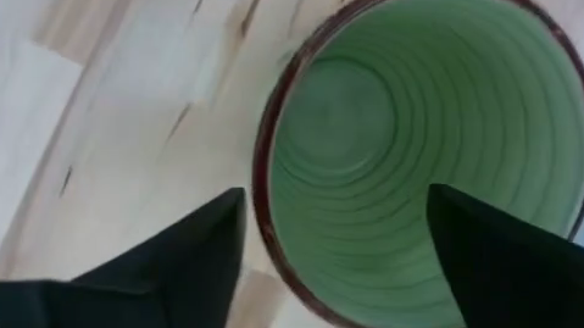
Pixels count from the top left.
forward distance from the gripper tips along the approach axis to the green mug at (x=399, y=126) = 7.2 centimeters
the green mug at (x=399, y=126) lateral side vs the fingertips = right
